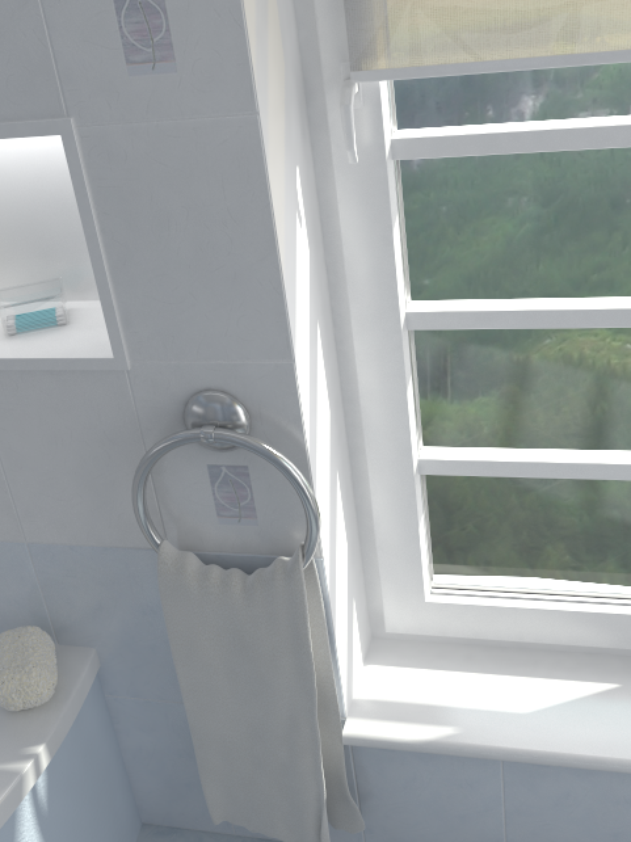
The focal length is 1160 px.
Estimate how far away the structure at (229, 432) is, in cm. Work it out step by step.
Opposite edges: (132, 500), (316, 500)
Real size ≈ 27.1 cm
Apparent size = 316 − 132 = 184 px
Distance from the camera = focal length × real size ÷ apparent size = 1160 × 27.1 ÷ 184 = 170.8 cm
